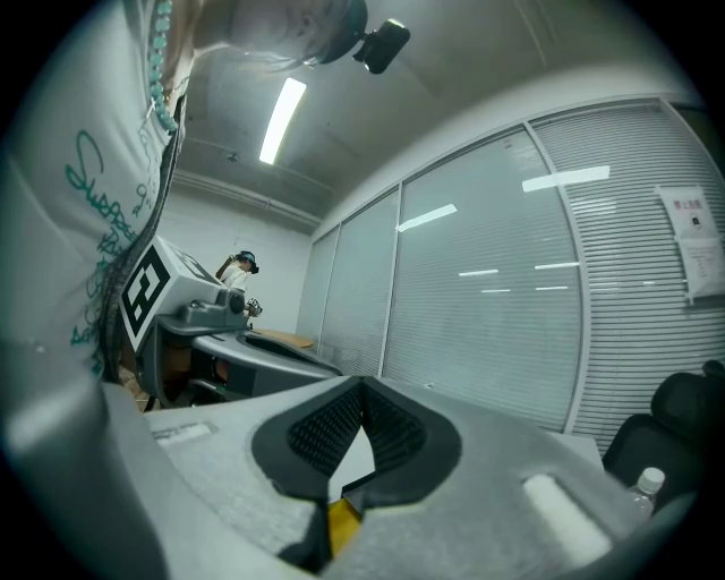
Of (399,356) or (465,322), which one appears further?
(399,356)

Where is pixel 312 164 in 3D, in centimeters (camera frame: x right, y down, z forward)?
(-93.8, -234.3, 265.0)

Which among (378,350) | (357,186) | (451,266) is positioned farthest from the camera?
(357,186)

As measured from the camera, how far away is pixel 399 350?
1.12 m

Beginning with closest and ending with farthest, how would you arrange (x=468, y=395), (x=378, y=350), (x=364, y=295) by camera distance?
(x=468, y=395) < (x=378, y=350) < (x=364, y=295)

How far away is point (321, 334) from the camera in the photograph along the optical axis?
2.09 m

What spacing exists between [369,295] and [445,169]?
120.3 cm

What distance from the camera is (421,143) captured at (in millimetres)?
1323

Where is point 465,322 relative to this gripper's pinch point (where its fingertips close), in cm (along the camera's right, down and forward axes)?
(53.9, 10.4, 70.7)

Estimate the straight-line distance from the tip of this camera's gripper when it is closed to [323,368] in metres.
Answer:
0.02

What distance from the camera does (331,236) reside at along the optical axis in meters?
2.54

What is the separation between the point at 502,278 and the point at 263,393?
96.6 centimetres

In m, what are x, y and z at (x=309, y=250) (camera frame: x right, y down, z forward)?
(-1.059, -0.822, 3.261)

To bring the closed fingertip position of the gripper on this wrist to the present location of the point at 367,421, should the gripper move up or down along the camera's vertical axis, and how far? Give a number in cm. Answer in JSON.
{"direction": "down", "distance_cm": 3.0}

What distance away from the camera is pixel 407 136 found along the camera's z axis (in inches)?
60.02

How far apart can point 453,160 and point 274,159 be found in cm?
209.0

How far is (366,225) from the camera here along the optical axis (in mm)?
1797

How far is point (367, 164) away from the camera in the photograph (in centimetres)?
212.8

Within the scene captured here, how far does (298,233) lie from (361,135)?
2.08 m

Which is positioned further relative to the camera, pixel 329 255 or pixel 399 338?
pixel 329 255

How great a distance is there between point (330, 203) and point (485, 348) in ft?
10.30

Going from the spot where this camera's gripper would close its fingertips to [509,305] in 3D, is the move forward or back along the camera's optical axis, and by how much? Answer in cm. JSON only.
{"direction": "forward", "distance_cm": 54.4}

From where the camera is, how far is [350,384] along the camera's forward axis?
0.301 ft

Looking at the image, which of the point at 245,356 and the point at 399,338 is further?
the point at 399,338

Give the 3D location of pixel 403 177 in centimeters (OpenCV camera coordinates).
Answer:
(38.0, -108.0, 140.7)

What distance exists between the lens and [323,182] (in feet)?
9.93

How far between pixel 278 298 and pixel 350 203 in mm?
2003
